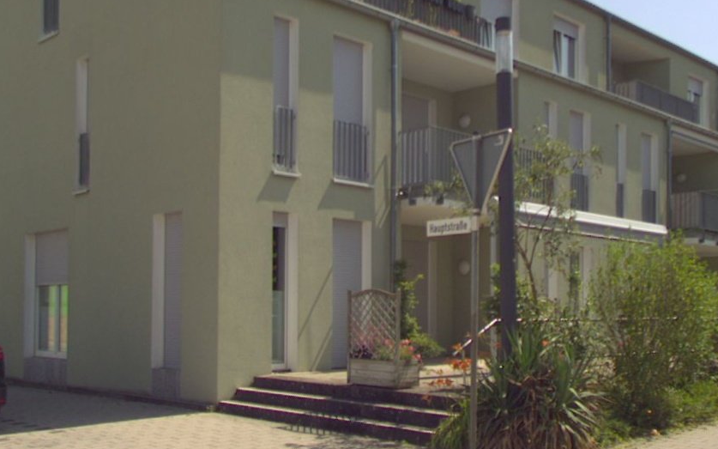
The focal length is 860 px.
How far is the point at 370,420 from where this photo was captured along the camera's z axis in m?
10.1

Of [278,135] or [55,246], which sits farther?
[55,246]

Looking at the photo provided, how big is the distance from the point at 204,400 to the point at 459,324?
7531 mm

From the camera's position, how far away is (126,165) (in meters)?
13.9

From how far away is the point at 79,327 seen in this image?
14644mm

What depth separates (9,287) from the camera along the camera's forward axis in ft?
55.0

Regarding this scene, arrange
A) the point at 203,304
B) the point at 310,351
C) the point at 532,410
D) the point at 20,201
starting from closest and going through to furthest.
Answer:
the point at 532,410 → the point at 203,304 → the point at 310,351 → the point at 20,201

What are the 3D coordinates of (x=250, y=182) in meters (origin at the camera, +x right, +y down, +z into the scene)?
(-1.60, -0.58, 12.44)

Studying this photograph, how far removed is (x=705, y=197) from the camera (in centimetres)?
2176

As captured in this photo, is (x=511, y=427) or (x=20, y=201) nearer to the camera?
(x=511, y=427)

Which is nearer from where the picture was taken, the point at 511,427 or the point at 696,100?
the point at 511,427

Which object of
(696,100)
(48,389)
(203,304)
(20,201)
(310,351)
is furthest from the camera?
(696,100)

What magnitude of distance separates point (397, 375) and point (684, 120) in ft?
58.1

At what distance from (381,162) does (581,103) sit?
6.71 meters

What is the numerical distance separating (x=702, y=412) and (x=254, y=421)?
18.6ft

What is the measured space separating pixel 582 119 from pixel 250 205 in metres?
9.88

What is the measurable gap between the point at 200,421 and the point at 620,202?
1266cm

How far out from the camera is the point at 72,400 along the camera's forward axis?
46.0 ft

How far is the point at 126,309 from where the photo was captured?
13.6 meters

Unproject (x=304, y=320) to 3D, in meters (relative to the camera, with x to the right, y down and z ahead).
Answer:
(-0.84, 1.43, 12.96)

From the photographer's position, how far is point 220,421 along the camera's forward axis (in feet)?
36.7

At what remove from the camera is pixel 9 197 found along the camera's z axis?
670 inches

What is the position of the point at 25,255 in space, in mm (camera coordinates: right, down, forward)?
(-6497, 574, 16386)
